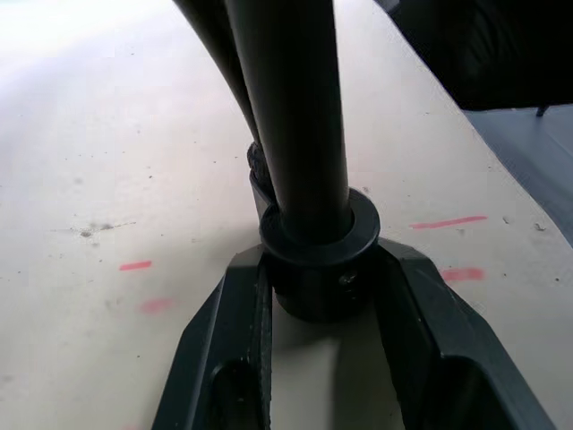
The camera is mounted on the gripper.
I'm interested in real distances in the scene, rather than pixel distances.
<question>distance from the spot at (441, 226) to the spot at (130, 145)? Tell me briefly.</question>
<answer>Best guess: 15.0 centimeters.</answer>
<question>Can you tell how far the spot at (368, 382) is from the camera? Tell me briefly.</question>
<answer>Close to 8.4 centimeters.</answer>
<question>How far is the spot at (103, 384) located from the spot at (102, 142)? Tell me briefly.</question>
<answer>Around 13.2 centimeters.</answer>
